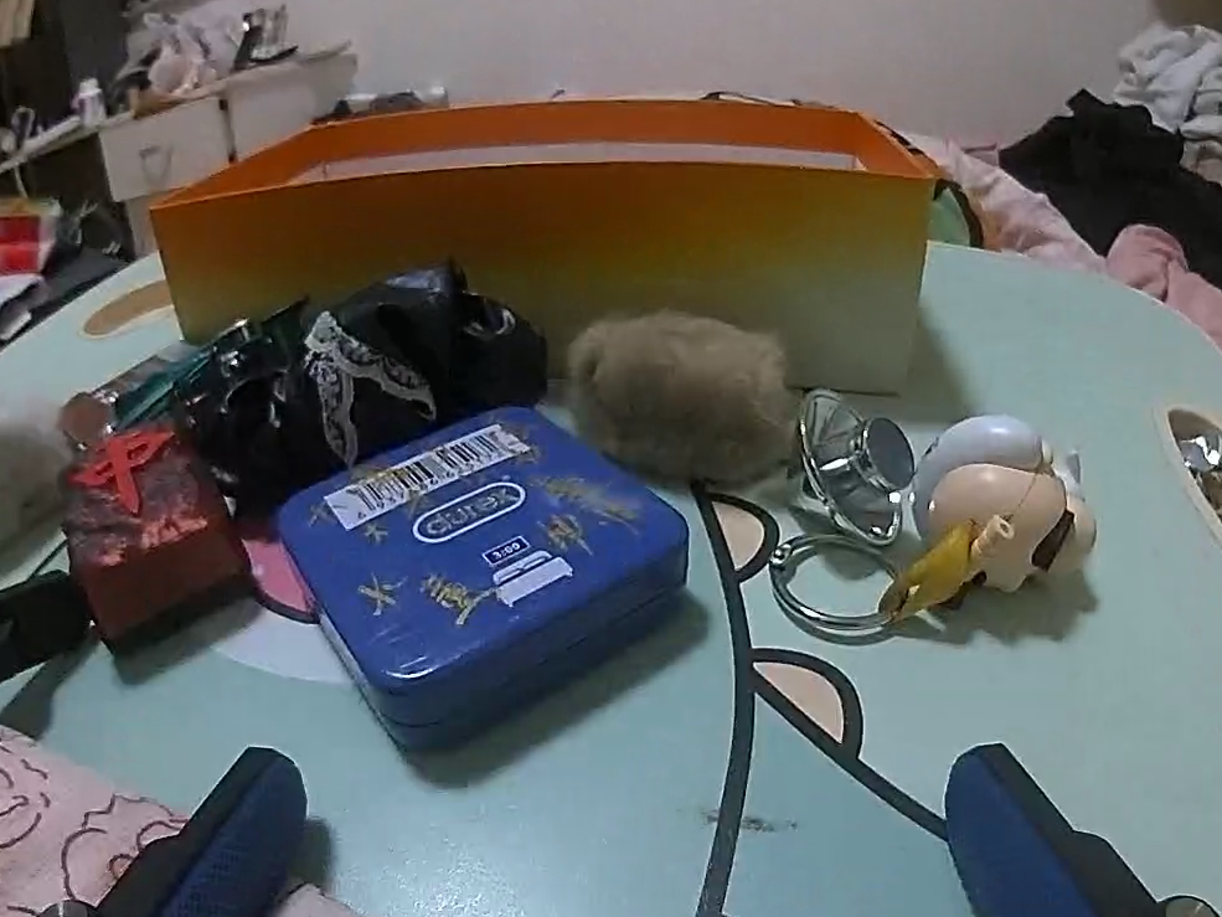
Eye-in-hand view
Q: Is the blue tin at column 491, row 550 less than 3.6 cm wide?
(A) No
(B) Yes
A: (A) No
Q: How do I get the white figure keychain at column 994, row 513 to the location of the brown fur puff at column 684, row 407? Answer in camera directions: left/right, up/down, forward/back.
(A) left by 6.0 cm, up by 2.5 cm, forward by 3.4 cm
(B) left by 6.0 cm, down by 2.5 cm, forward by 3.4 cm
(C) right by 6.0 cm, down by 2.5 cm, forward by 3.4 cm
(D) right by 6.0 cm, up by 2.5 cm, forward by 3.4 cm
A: (A) left by 6.0 cm, up by 2.5 cm, forward by 3.4 cm
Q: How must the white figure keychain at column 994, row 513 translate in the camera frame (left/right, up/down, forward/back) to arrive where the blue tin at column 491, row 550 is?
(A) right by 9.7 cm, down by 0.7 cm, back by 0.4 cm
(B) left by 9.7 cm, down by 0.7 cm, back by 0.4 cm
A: (B) left by 9.7 cm, down by 0.7 cm, back by 0.4 cm
